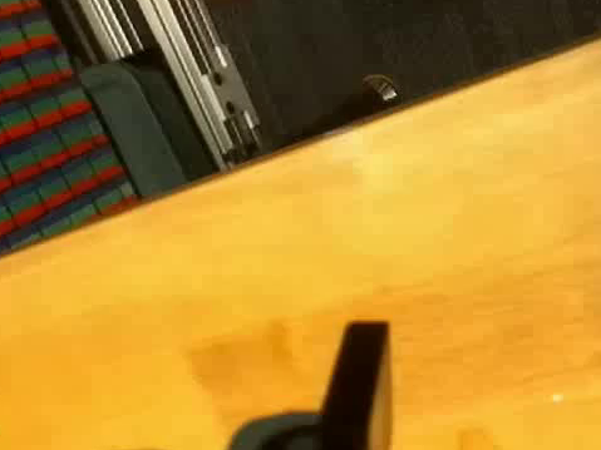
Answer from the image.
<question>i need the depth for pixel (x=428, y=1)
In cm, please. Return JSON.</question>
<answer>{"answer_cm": 111.7}</answer>
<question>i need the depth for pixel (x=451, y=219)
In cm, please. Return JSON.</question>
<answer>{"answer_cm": 39.4}</answer>
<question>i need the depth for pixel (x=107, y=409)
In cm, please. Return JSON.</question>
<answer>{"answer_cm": 51.8}</answer>
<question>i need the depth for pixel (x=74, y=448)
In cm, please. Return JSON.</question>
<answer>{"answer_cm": 54.0}</answer>
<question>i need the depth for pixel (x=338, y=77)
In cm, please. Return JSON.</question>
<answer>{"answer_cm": 120.3}</answer>
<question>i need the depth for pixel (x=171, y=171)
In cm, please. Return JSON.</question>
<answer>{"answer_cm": 122.0}</answer>
